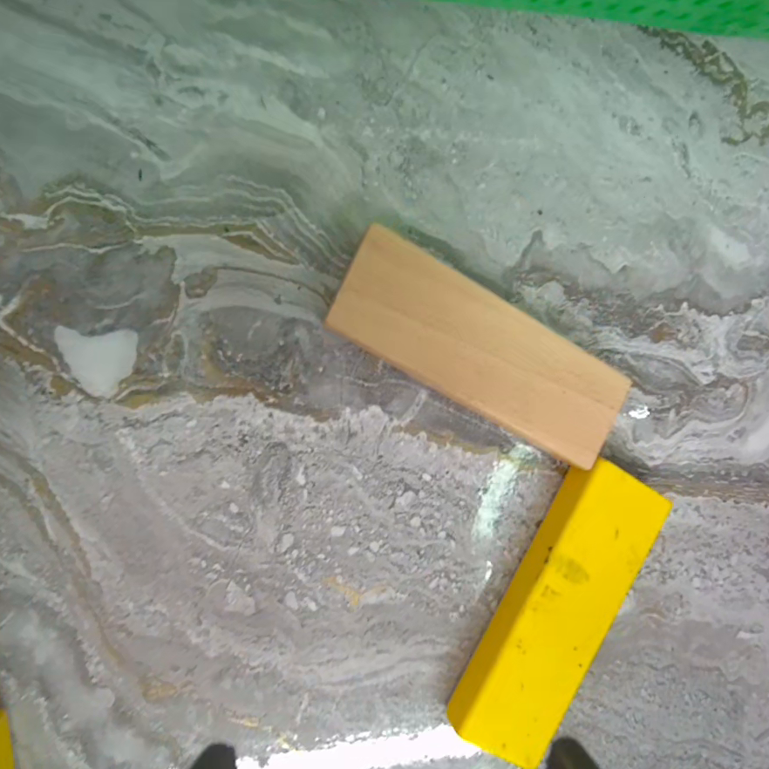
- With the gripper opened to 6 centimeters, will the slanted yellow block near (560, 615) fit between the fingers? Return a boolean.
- True
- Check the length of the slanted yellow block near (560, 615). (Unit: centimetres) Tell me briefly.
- Probably 9.0 centimeters.
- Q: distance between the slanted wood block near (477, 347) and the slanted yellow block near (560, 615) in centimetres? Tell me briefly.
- My estimate is 8.1 centimeters.
